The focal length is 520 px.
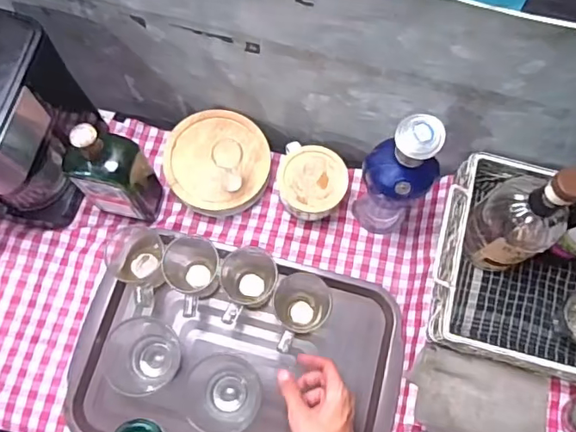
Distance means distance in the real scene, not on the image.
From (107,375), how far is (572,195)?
24.22 inches

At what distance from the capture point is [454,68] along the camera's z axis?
1.875 feet

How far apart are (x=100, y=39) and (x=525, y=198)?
0.578m

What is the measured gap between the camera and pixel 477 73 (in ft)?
1.867

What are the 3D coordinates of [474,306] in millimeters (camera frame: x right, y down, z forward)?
(252, 122, 706)

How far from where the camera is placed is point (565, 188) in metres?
0.533

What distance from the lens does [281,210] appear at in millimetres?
795

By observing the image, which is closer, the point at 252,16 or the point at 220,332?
the point at 252,16

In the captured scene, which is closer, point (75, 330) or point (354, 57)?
point (354, 57)

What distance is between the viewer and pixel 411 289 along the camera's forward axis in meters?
0.756

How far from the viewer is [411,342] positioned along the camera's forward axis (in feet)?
2.363

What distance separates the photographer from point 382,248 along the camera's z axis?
0.786 metres

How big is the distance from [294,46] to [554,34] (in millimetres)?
268

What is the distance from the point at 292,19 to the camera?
56.6 centimetres

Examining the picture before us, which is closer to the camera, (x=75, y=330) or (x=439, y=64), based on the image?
(x=439, y=64)

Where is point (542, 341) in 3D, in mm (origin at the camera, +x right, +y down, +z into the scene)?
(339, 167, 697)

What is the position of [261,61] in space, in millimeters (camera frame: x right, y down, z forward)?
(-33, -193, 653)

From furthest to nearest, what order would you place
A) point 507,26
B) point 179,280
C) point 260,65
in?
point 179,280 → point 260,65 → point 507,26

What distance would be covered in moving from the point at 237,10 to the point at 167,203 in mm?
326

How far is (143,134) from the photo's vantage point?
825 millimetres

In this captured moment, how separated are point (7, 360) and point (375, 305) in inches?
20.41

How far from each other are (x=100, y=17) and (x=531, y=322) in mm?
685

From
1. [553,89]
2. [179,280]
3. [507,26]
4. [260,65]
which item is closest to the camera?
[507,26]
